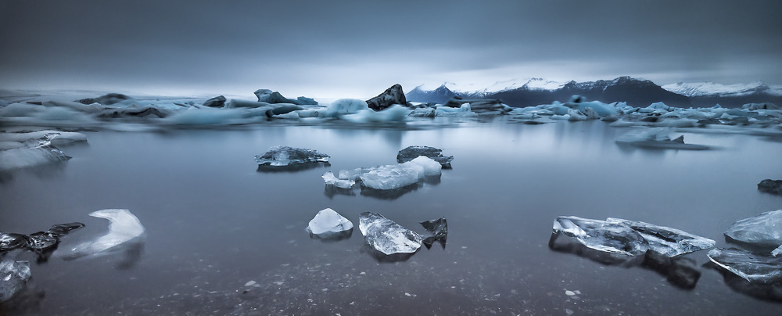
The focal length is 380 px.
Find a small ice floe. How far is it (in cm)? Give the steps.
Location: (629, 236)
Opposite edges: (554, 227), (713, 245)
Span in pixels = sqrt((713 - 554)**2 + (245 - 227)**2) = 160 px
Actual span ~ 129.8 cm
Depth = focal length * actual span / span in pixels = 380 * 129.8 / 160 = 308.3 cm
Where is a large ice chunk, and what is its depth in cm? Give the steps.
Location: (666, 238)
Opposite edges: (605, 220), (712, 247)
Span in pixels = sqrt((712 - 605)**2 + (247 - 220)**2) = 110 px
Actual span ~ 87.0 cm
Depth = focal length * actual span / span in pixels = 380 * 87.0 / 110 = 300.5 cm
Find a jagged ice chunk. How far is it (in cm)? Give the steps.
Location: (387, 235)
Opposite edges: (358, 222), (420, 247)
Span in pixels = sqrt((420 - 358)**2 + (247 - 222)**2) = 67 px
Actual span ~ 53.9 cm
Depth = focal length * actual span / span in pixels = 380 * 53.9 / 67 = 305.7 cm
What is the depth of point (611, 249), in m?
3.01
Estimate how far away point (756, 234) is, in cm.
319.3
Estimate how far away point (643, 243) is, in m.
3.00
